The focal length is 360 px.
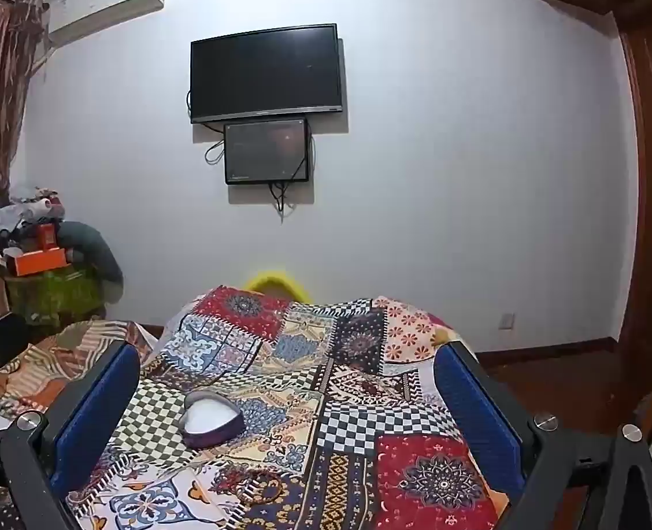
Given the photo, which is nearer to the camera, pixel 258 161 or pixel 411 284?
pixel 258 161

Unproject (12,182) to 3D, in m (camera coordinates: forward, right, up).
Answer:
(1.598, -2.006, 0.512)

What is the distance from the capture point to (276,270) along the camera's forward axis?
1.738 m

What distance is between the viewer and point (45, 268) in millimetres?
1341

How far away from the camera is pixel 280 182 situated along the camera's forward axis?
159.1 centimetres

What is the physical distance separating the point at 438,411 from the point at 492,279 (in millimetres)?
1293

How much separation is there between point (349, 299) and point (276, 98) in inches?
39.85

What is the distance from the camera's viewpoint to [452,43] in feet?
4.685

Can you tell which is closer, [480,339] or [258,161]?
[258,161]

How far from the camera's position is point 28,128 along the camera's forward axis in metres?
1.632

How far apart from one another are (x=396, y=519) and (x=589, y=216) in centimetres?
192.2

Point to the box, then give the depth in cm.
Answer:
(213, 421), 49.4 cm

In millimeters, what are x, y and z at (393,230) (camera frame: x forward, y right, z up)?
(1657, 318, 160)

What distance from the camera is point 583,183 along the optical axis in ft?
4.997

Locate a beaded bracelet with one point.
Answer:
[260,487]

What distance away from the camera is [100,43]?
1.503 m

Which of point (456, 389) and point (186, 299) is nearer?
point (456, 389)

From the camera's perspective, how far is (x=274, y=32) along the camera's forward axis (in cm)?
140.6

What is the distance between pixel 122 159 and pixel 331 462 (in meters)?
1.848
